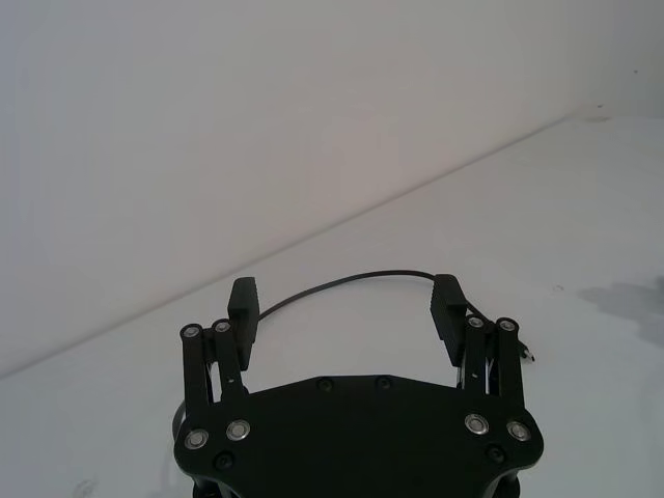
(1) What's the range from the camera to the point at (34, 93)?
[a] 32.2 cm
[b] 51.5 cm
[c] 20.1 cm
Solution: [a] 32.2 cm
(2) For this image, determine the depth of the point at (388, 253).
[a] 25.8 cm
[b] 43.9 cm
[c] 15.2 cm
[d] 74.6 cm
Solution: [b] 43.9 cm
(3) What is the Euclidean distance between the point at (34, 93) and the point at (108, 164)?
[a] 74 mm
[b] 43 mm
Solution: [a] 74 mm
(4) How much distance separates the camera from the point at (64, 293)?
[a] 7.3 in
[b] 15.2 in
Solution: [b] 15.2 in
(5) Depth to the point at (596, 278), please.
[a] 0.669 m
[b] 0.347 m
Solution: [b] 0.347 m
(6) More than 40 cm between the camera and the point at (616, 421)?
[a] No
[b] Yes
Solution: [a] No
